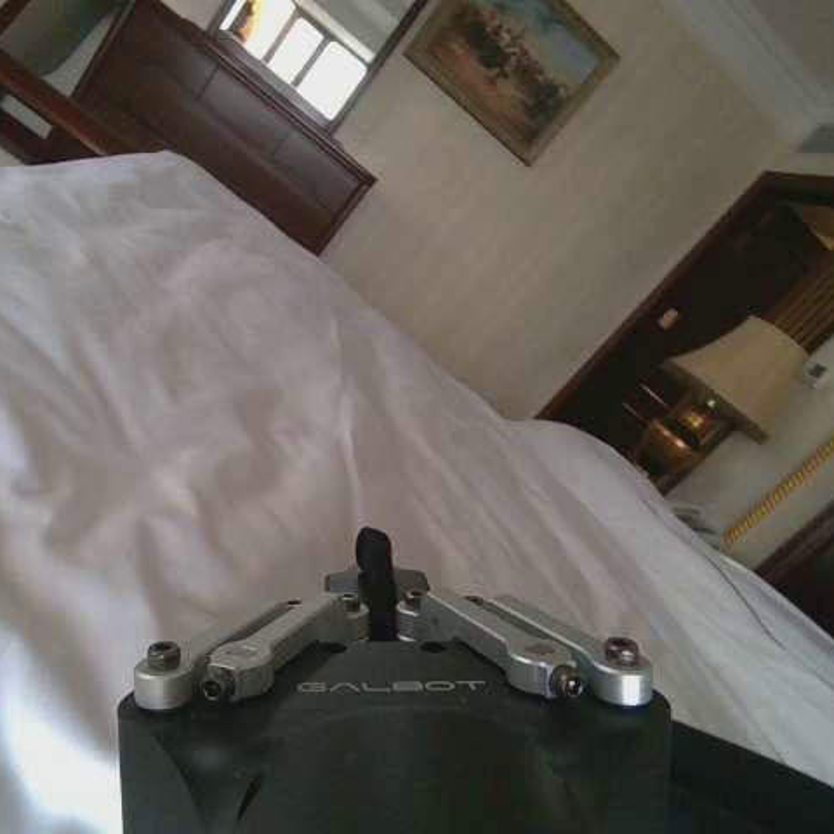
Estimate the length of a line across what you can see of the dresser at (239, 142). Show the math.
Actual span ≈ 115.1 cm
Endpoints: (105, 40), (342, 221)
Span in pixels = √((342 - 105)² + (221 - 40)²) = 298 px
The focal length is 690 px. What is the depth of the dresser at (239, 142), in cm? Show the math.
Depth = focal length · actual span / span in pixels = 690 · 115.1 / 298 = 266.5 cm
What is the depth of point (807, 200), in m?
3.156
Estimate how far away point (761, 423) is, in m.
2.335
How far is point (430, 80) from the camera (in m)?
3.172
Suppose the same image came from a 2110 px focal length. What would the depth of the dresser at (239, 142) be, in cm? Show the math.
Depth = focal length · actual span / span in pixels = 2110 · 115.1 / 298 = 815.0 cm
